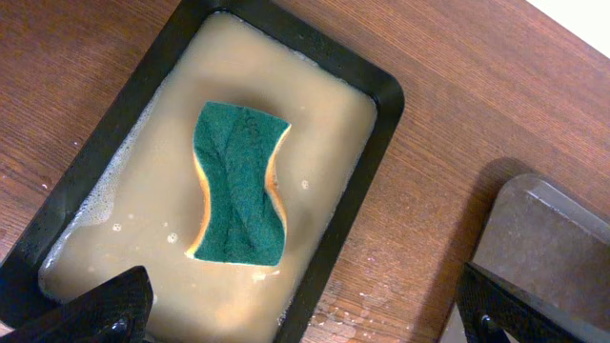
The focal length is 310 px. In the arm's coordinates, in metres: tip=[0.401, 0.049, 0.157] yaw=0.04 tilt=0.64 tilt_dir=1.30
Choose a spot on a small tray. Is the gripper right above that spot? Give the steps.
Small tray: at (26, 304)
Spot straight below the gripper: (262, 245)
Offset right in the image ~ -0.152 m
Offset up in the image ~ -0.038 m
Image right, in the arm's axes = (cos(yaw), sin(yaw)) = (cos(0.04), sin(0.04)) = (0.999, 0.040)
Image up, in the arm's axes = (-sin(yaw), cos(yaw)) = (-0.040, 0.999)
Move = offset right * image right + offset up * image up = -0.152 * (0.999, 0.040) + (-0.038) * (-0.040, 0.999) = (-0.150, -0.044) m
Target = tip + move = (0.401, 0.049) + (-0.150, -0.044) = (0.251, 0.005) m
Distance to move = sqrt((-0.150)**2 + (-0.044)**2) = 0.156 m
Lined up (within 0.02 m)? 0.156 >= 0.02, so no
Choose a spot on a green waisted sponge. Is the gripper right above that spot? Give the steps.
Green waisted sponge: at (240, 133)
Spot straight below the gripper: (262, 245)
Offset right in the image ~ -0.019 m
Offset up in the image ~ 0.081 m
Image right, in the arm's axes = (cos(yaw), sin(yaw)) = (cos(0.04), sin(0.04)) = (0.999, 0.040)
Image up, in the arm's axes = (-sin(yaw), cos(yaw)) = (-0.040, 0.999)
Move = offset right * image right + offset up * image up = -0.019 * (0.999, 0.040) + 0.081 * (-0.040, 0.999) = (-0.022, 0.080) m
Target = tip + move = (0.401, 0.049) + (-0.022, 0.080) = (0.379, 0.129) m
Distance to move = sqrt((-0.022)**2 + 0.080**2) = 0.083 m
Lined up (within 0.02 m)? 0.083 >= 0.02, so no
